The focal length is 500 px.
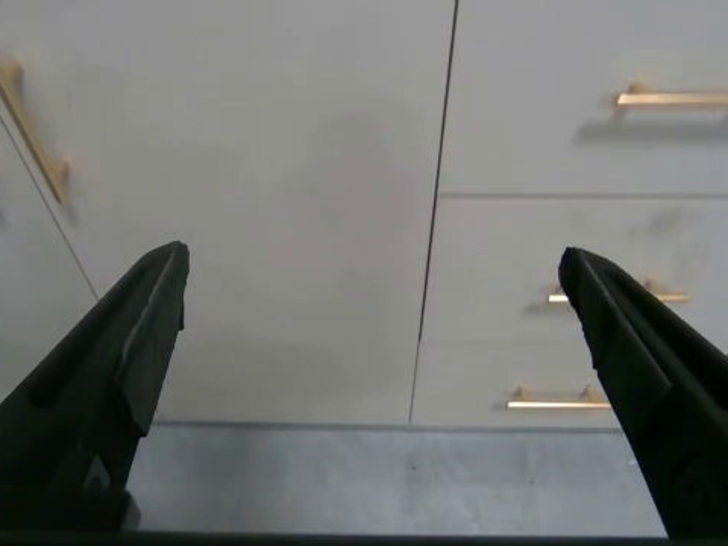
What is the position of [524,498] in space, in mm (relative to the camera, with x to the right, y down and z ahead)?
(239, 337, 747)

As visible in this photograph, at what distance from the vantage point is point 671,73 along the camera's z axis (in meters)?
0.357

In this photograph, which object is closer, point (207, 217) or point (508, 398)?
point (207, 217)

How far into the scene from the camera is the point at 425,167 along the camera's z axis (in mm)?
409

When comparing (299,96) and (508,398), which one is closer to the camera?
(299,96)

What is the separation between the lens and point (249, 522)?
2.464 feet

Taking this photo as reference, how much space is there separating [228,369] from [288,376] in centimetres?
7.8

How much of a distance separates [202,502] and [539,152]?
27.96 inches

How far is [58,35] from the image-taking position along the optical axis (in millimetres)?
334

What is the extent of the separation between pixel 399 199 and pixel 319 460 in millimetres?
545

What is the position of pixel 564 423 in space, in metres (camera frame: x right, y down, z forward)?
(0.288, 0.217, 0.721)

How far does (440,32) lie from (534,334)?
35.5 centimetres

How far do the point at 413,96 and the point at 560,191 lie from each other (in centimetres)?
15.8

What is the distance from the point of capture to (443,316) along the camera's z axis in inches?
21.30

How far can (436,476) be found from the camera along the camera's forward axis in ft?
2.583

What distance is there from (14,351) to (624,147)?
2.356ft

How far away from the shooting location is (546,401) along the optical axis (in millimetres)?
654

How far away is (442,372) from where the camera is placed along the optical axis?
2.025ft

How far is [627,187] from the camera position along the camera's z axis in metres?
0.426

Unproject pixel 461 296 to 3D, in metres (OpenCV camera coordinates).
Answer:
(0.101, 0.024, 0.519)

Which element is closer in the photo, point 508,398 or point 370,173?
point 370,173
